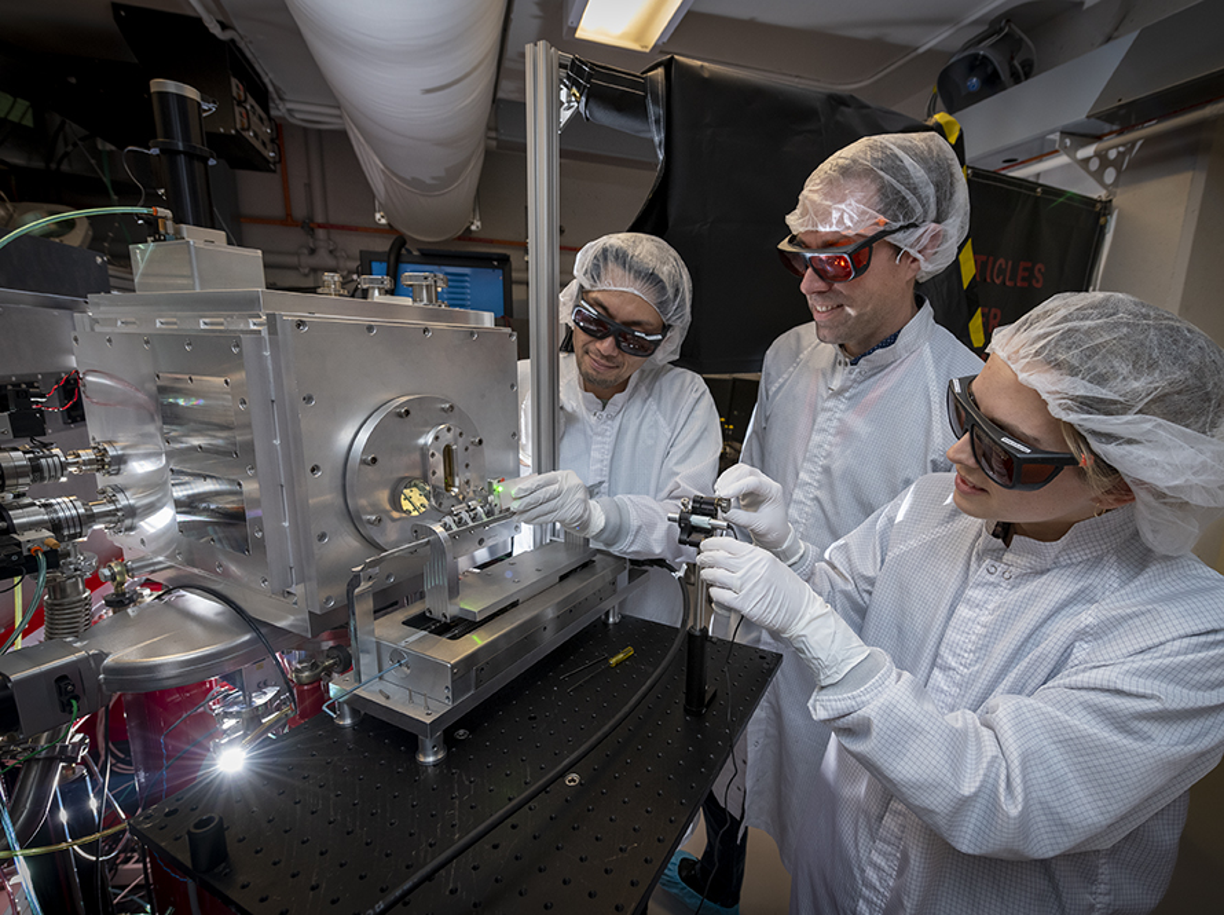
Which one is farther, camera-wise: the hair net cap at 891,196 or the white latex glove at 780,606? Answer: The hair net cap is further.
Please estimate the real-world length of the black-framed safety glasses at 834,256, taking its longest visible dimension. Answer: Around 19.7 centimetres, longest side.
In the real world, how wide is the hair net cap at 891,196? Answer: Around 24.1 centimetres across.
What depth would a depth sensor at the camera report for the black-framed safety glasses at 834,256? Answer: Its depth is about 90.7 centimetres.
